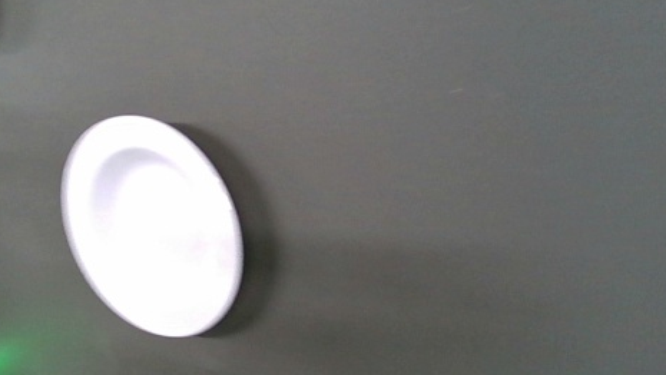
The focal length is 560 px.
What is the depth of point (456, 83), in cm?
38.2
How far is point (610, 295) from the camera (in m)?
0.371
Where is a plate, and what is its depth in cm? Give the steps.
Location: (153, 228)
Edges: (100, 121), (206, 333)
Size in the image = sqrt((206 - 100)^2 + (333 - 121)^2) = 237 px
Physical size ≈ 22.2 cm
Depth = focal length * physical size / size in the image = 560 * 22.2 / 237 = 52.5 cm
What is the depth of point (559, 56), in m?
0.346
